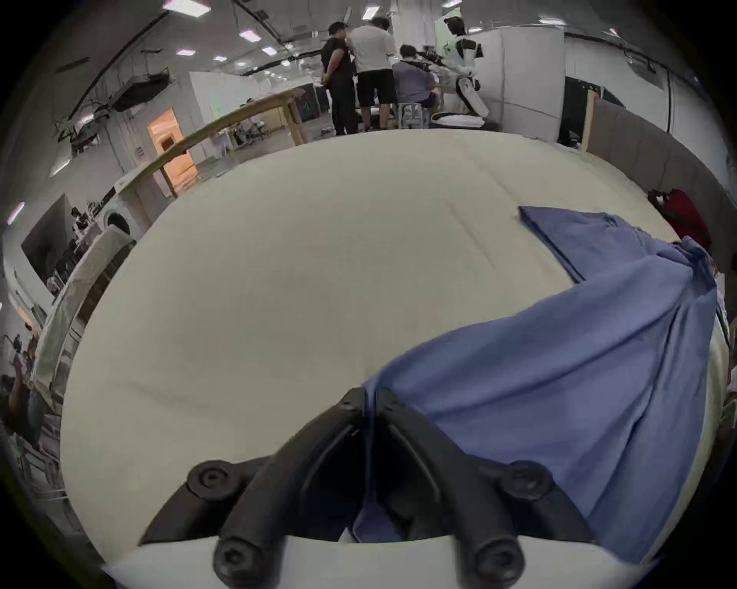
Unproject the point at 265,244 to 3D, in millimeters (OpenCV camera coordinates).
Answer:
(-124, -61, 239)

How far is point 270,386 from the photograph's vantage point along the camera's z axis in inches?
5.14

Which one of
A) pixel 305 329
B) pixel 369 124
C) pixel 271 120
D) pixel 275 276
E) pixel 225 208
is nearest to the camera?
pixel 305 329

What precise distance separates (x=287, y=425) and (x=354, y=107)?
2878mm

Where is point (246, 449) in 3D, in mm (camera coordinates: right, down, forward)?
(-79, 100, 103)

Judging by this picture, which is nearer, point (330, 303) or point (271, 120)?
point (330, 303)

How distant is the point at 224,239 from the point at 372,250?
9.30 inches

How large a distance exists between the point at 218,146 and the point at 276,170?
665.4 centimetres

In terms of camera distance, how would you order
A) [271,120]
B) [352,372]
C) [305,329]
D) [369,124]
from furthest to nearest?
1. [271,120]
2. [369,124]
3. [305,329]
4. [352,372]

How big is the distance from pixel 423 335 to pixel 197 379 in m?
0.19

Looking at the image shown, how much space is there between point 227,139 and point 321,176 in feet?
22.49

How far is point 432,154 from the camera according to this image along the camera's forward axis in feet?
1.27

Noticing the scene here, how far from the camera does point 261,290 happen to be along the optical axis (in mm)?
190

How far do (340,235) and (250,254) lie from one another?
0.11 m

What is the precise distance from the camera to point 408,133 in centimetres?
56.3

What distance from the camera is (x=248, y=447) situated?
104mm

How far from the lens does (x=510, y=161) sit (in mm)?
357

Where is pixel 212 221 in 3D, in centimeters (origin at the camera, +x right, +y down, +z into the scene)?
(-30.3, -14.2, 33.6)

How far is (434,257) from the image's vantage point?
7.29 inches

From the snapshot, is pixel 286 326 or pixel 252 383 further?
pixel 286 326

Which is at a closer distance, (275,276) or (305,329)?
(305,329)

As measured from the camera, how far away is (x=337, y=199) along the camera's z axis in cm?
28.3

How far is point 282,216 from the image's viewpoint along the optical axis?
279 mm
